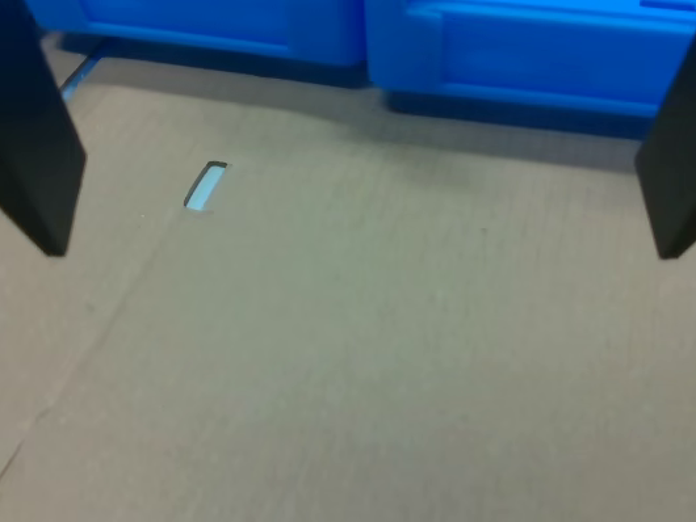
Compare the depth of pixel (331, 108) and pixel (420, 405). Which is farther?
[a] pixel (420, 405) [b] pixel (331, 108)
b

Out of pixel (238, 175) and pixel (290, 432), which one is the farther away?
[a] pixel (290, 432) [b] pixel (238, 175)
b

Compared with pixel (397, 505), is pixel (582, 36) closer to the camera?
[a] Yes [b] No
b

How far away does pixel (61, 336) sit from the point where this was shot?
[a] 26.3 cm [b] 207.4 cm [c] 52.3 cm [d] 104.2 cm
a

